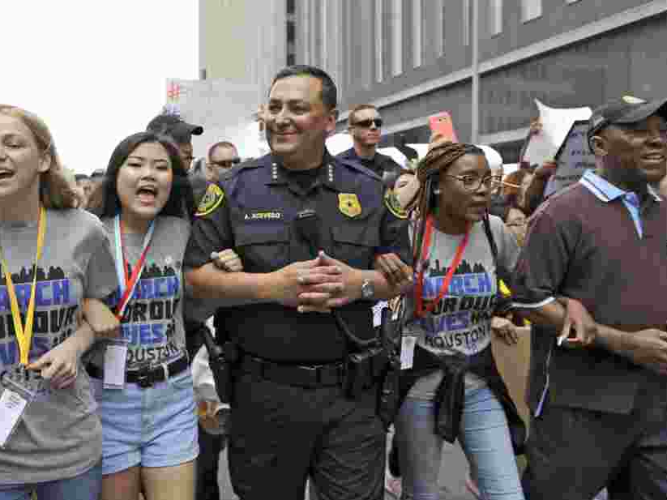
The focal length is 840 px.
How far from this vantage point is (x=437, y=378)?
13.1 feet

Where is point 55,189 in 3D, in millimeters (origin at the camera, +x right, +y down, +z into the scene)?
(-1035, -226, 3114)

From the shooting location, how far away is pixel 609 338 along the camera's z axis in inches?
133

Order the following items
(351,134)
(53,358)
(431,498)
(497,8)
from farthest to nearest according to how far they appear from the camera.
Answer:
(497,8) > (351,134) > (431,498) > (53,358)

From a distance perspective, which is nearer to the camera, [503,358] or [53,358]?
[53,358]

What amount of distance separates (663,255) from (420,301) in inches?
44.2

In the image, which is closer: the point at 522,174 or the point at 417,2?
the point at 522,174

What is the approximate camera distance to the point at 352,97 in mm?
39671

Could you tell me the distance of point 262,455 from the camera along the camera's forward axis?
3217mm

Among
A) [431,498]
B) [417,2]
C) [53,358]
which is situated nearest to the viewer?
[53,358]

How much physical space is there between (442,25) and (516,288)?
26.6 metres

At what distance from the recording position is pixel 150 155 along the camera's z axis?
369cm

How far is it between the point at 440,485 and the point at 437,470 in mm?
1870

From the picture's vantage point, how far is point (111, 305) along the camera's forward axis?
3.45m

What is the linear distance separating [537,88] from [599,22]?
360cm

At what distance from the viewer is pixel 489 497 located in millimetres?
3893

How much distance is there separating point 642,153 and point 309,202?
1.40m

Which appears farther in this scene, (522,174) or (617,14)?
(617,14)

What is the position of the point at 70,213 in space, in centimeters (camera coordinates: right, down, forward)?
(-99, -14, 316)

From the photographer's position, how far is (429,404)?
3.98m

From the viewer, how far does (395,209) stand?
11.2ft

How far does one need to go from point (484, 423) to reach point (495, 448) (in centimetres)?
13

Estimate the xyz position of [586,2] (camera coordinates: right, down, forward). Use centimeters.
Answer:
(603, -591, 2011)
